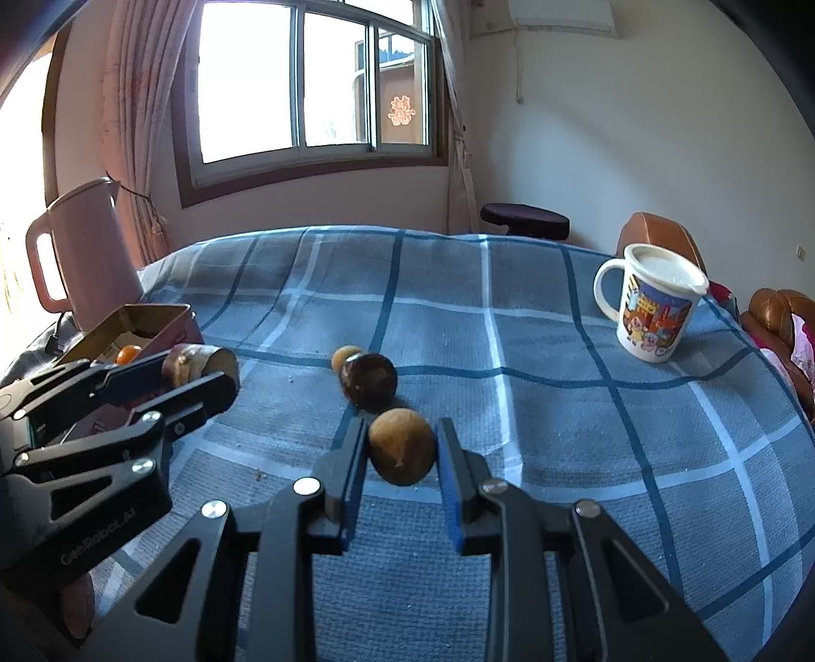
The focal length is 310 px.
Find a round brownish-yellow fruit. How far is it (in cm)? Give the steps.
Position in the image: (400, 437)
Endpoints: (402, 408), (402, 486)
Apparent size = 486 - 408 = 78 px
Physical size: about 2.9 cm
Depth = focal length * physical size / apparent size = 310 * 2.9 / 78 = 11.5 cm
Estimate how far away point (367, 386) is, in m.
0.20
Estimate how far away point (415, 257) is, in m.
0.35
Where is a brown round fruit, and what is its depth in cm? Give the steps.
Position in the image: (369, 378)
Endpoints: (339, 370), (395, 389)
Apparent size = sqrt((395 - 339)^2 + (389 - 370)^2) = 59 px
Physical size: about 4.0 cm
Depth = focal length * physical size / apparent size = 310 * 4.0 / 59 = 21.0 cm
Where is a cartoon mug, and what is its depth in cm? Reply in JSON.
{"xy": [641, 329], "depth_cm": 23.6}
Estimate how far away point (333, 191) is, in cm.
143.9
